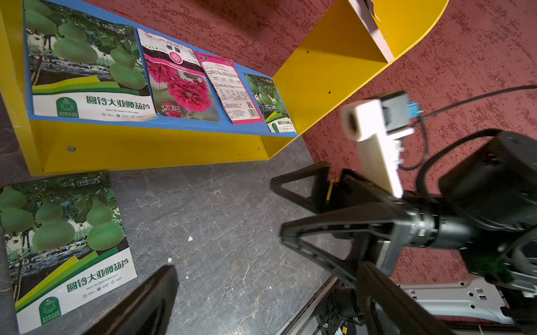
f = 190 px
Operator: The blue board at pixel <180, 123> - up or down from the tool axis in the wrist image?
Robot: up
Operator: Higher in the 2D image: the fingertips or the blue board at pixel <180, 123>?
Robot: the blue board at pixel <180, 123>
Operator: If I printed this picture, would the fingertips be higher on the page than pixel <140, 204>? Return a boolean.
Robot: false
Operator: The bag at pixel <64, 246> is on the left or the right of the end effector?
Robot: left
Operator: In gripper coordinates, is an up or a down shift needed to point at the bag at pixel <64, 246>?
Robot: down
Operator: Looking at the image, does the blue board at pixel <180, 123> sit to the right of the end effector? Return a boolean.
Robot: false
